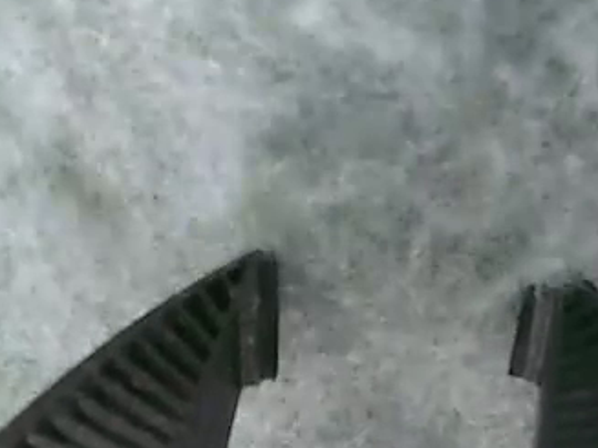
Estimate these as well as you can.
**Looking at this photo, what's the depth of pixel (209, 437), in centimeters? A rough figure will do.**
10 centimeters

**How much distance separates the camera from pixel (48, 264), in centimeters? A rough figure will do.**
12 centimeters

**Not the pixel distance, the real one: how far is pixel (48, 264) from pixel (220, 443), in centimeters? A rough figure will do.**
4 centimeters

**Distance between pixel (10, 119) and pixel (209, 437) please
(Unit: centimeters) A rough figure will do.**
5 centimeters

